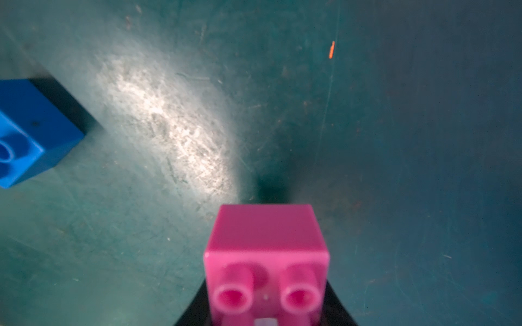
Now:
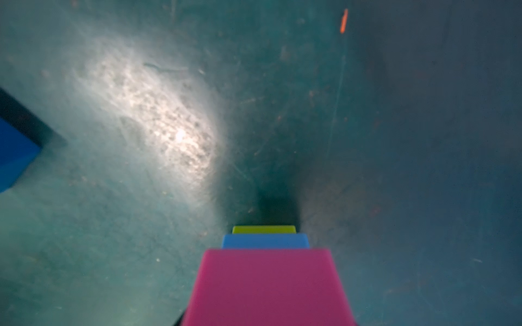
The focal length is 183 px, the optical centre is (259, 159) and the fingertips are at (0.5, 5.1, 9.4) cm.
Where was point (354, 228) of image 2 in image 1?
[339, 219]
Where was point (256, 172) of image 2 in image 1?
[258, 165]
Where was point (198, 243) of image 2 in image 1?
[204, 225]
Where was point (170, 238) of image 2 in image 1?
[181, 219]
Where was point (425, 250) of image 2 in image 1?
[400, 244]
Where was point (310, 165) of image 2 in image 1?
[302, 161]
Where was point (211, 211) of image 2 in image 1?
[218, 197]
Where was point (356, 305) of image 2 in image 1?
[342, 293]
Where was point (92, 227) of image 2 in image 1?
[116, 205]
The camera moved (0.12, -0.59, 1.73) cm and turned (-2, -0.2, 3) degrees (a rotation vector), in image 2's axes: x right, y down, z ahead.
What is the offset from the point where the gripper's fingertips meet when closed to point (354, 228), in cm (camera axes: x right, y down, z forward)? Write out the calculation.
Match in image 1: (339, 219)
Lens distortion: small
With the camera's turn undone = (339, 219) rotated by (2, 0.2, -3) degrees = (342, 208)
Disparity in y = 208 - 228 = -20 px
Pixels from centre = 208 - 159 = 49 px
Depth = (focal length · move down - pixels from centre · move ahead) / disparity = (183 · (-0.59) - 49 · 1.73) / (-20) = (-107.97 - 84.77) / (-20) = -192.74 / (-20) = 9.6 cm
Right of the camera ≈ 5.0 cm
Down from the camera ≈ 3.4 cm
From the fingertips = (right, down, depth) - fingertips = (5.0, 3.4, 9.6) - (0.5, 5.1, 9.4) = (4.5, -1.7, 0.2) cm
Between the fingers? maybe
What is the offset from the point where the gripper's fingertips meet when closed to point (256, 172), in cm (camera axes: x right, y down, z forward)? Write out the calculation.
Match in image 1: (258, 165)
Lens distortion: small
With the camera's turn undone = (258, 165) rotated by (2, 0.2, -3) degrees = (259, 159)
Disparity in y = 159 - 172 = -13 px
Pixels from centre = 159 - 159 = 0 px
Depth = (focal length · move down - pixels from centre · move ahead) / disparity = (183 · (-0.59) - 0 · 1.73) / (-13) = (-107.97 - 0) / (-13) = -107.97 / (-13) = 8.3 cm
Right of the camera = (x - centre x) · depth / focal length = (256 - 259) · 8.3 / 183 = -0.1 cm
Down from the camera = (y - centre y) · depth / focal length = (172 - 159) · 8.3 / 183 = 0.6 cm
From the fingertips = (right, down, depth) - fingertips = (-0.1, 0.6, 8.3) - (0.5, 5.1, 9.4) = (-0.6, -4.5, -1.1) cm
Between the fingers? no
